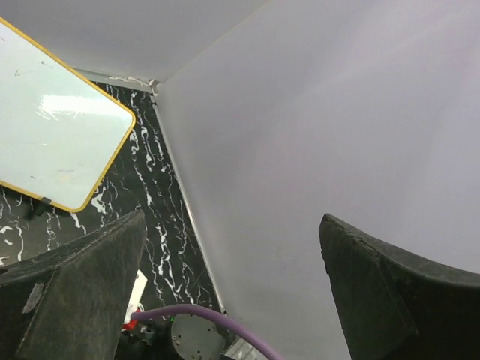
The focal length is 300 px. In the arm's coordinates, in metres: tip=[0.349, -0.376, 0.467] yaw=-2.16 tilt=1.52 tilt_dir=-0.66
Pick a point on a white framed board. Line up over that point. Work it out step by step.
White framed board: pixel (64, 129)
Where the gripper would land: left of the image
Gap right in the image ≈ -0.007 m (measured in the arm's xy plane; from this camera angle, the point appears right of the landing spot)
Gap up in the image ≈ 0.277 m
Image right, in the arm's axes = (cos(yaw), sin(yaw)) = (cos(-2.16), sin(-2.16)) = (-0.556, -0.831)
Image up, in the arm's axes = (-sin(yaw), cos(yaw)) = (0.831, -0.556)
Move = gap right × image right + gap up × image up = -0.007 × (-0.556, -0.831) + 0.277 × (0.831, -0.556) = (0.234, -0.148) m
Goal = tip + move = (0.349, -0.376) + (0.234, -0.148) = (0.583, -0.524) m
Distance to move = √(0.234² + (-0.148)²) = 0.277 m
Lined up before the move (within 0.02 m)? 0.277 ≥ 0.02, so no
